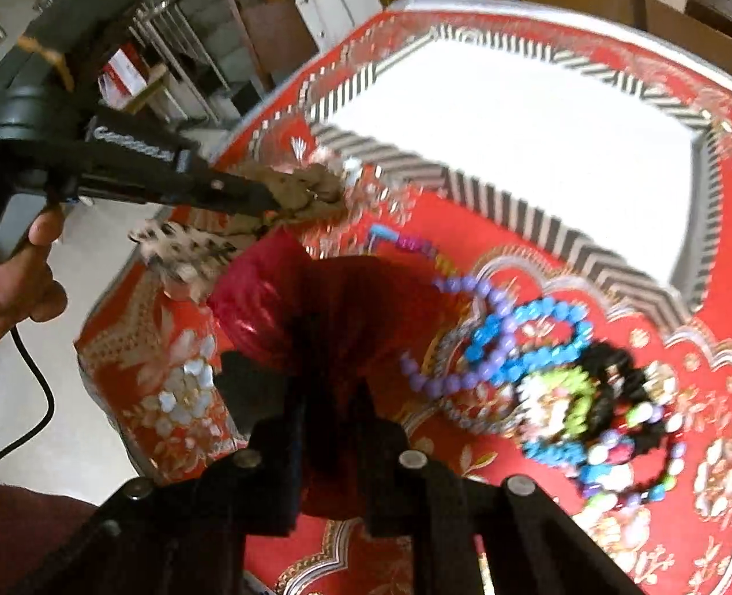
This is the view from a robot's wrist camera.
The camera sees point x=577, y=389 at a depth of 0.151 m.
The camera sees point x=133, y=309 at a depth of 0.273 m.
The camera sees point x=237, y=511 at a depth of 0.061 m.
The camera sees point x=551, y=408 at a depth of 0.152 m.
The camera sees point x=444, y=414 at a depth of 0.173 m.
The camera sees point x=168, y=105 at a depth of 2.212 m.
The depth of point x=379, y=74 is 0.326 m.
